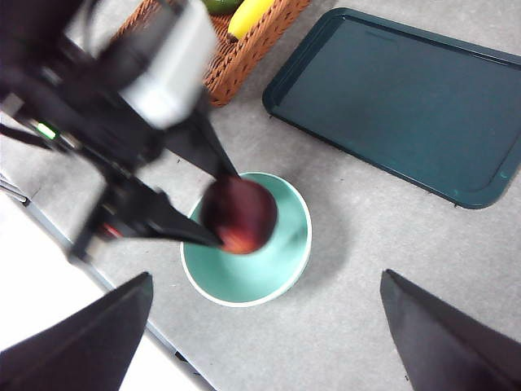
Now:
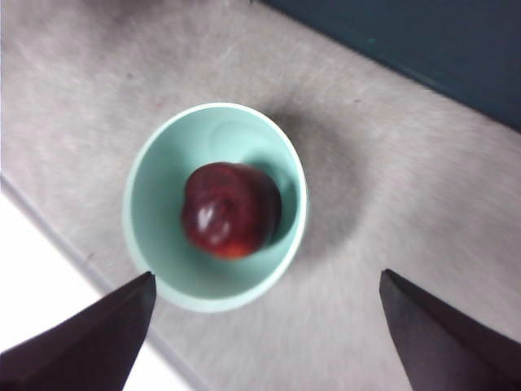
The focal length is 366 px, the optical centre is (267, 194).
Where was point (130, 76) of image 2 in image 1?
[178, 161]
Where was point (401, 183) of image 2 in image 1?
[373, 232]
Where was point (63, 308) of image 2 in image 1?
hidden
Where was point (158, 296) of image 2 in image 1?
[187, 322]
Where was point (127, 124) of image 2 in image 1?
[173, 192]
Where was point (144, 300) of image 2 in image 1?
on the gripper
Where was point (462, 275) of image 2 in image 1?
hidden
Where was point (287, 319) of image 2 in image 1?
[292, 335]
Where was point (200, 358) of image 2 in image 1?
[220, 372]
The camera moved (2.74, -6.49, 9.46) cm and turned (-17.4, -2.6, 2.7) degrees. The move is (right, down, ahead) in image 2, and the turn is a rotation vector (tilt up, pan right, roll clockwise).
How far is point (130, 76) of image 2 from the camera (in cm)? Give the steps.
In image 1: (178, 161)
Lens distortion: small
Without the rotation = (178, 161) rotated by (17.4, 2.6, -2.7) degrees = (185, 47)
Disparity in x = 185 − 130 = 55 px
Pixels from centre = 185 − 267 = -82 px
Depth = (focal length × move right − pixels from centre × move ahead) ÷ disparity = (366 × 2.74 − (-82) × 9.46) ÷ 55 = (1002.84 − (-775.72)) ÷ 55 = 1778.56 ÷ 55 = 32.3 cm
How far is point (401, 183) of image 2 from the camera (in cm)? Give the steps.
In image 1: (373, 232)
Lens distortion: small
Without the rotation = (373, 232) rotated by (17.4, 2.6, -2.7) degrees = (392, 114)
Disparity in y = 114 − 183 = -69 px
Pixels from centre = 114 − 194 = -80 px
Depth = (focal length × move down − pixels from centre × move ahead) ÷ disparity = (366 × (-6.49) − (-80) × 9.46) ÷ (-69) = (-2375.34 − (-756.8)) ÷ (-69) = -1618.54 ÷ (-69) = 23.5 cm
